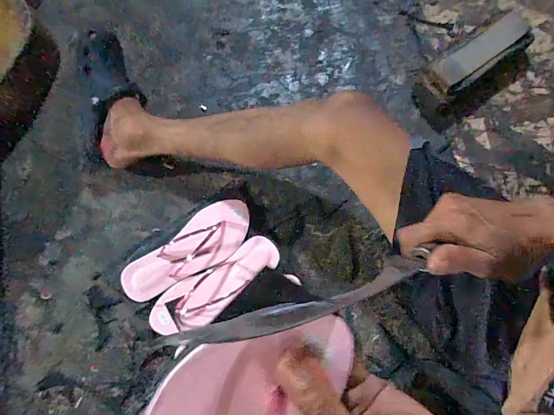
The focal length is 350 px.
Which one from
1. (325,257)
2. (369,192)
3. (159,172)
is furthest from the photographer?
(159,172)

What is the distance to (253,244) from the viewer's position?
2.084 feet

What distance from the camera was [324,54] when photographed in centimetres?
72.3

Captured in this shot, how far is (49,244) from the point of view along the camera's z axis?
0.672m

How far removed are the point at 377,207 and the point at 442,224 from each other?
0.190 metres

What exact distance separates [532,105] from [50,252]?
3.092 ft

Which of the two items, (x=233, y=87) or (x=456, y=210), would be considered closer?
(x=456, y=210)

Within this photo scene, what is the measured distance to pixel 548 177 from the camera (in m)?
0.601

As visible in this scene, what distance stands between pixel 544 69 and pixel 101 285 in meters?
0.922

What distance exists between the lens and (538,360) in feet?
1.070

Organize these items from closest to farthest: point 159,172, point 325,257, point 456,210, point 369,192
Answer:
point 456,210 < point 369,192 < point 325,257 < point 159,172

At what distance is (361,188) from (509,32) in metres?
0.473

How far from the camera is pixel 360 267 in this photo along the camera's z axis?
2.051 ft

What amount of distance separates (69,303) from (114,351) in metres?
0.122

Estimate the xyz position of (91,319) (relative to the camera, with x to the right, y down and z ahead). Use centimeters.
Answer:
(-32.9, 19.9, 64.5)

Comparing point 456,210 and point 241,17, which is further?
point 241,17

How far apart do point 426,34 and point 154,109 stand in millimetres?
567

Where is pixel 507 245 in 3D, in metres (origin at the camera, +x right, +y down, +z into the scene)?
(0.201, 0.033, 0.294)

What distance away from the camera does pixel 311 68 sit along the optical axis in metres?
0.720

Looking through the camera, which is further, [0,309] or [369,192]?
[0,309]

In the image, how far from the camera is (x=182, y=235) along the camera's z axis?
63.1cm

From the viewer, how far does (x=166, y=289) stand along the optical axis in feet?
2.050

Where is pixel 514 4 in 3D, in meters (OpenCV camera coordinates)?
(0.472, -0.404, 0.668)
